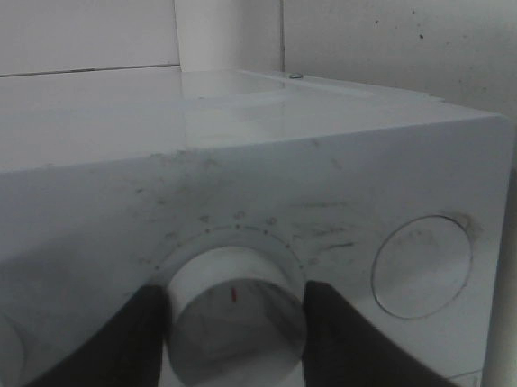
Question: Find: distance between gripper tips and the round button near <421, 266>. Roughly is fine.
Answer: 6 centimeters.

